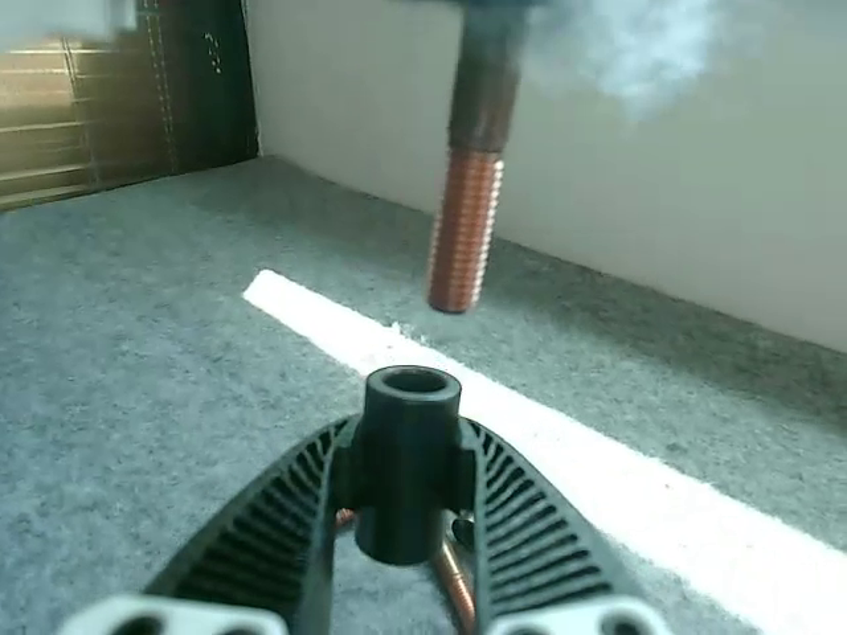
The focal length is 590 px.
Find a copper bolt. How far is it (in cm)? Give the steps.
Location: (474, 172)
Edge pixels: (448, 311), (477, 150)
Apparent size = sqrt((477 - 448)**2 + (311 - 150)**2) = 164 px
Physical size ~ 2.7 cm
Depth = focal length * physical size / apparent size = 590 * 2.7 / 164 = 9.7 cm
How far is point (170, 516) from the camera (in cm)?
27.2
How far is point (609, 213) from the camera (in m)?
0.491
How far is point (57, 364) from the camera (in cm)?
36.7
